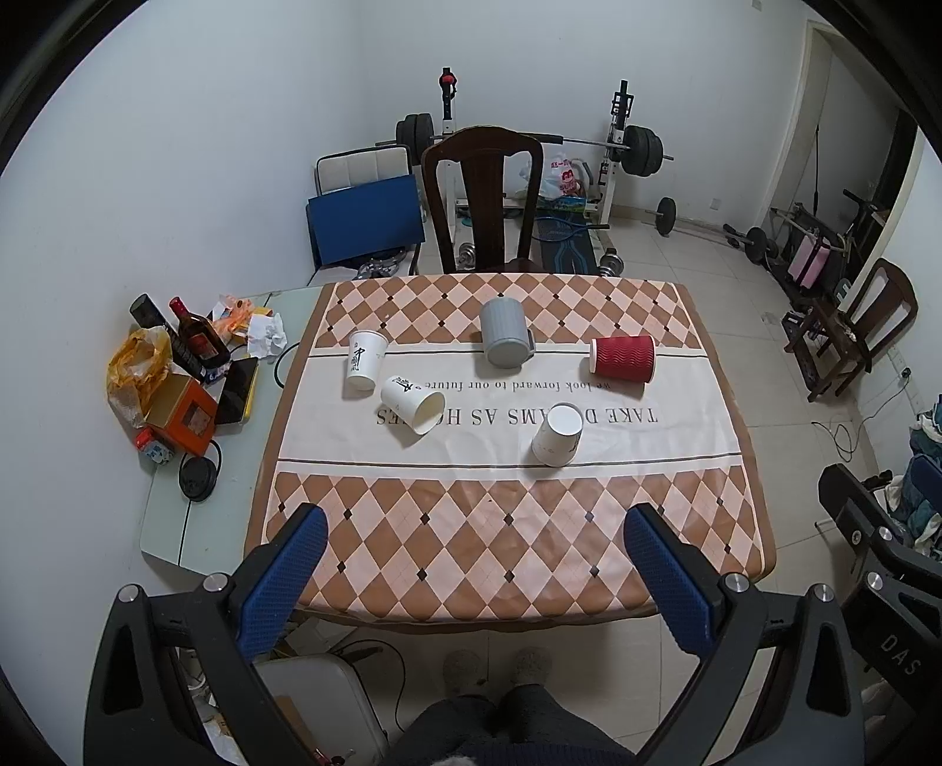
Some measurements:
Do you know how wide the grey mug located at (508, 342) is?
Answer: Approx. 7.6 cm.
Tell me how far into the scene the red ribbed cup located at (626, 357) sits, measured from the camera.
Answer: Approx. 55.5 cm.
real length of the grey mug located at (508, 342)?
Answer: Approx. 12.4 cm.
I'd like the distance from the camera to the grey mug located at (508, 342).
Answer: Approx. 56.8 cm.
